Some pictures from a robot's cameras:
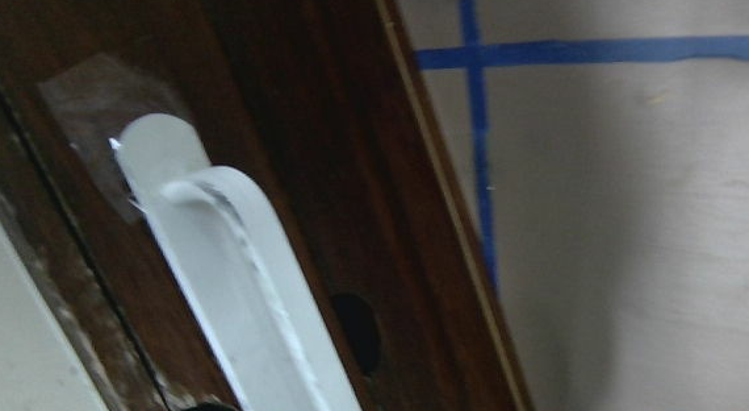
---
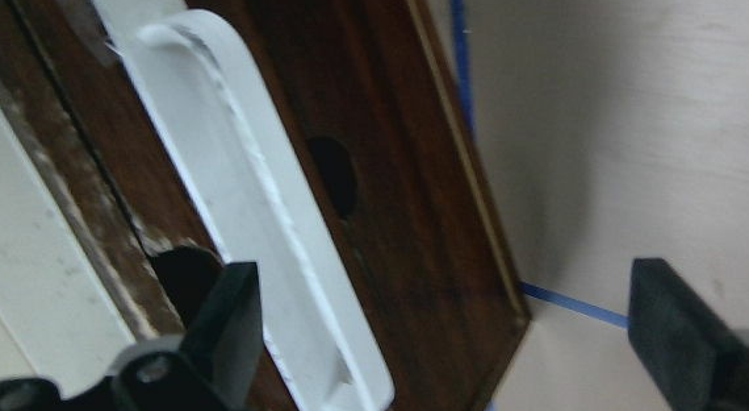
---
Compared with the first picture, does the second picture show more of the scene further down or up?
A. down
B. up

A.

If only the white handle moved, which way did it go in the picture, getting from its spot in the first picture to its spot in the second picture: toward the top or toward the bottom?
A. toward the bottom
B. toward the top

B.

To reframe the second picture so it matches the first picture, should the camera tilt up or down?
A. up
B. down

A.

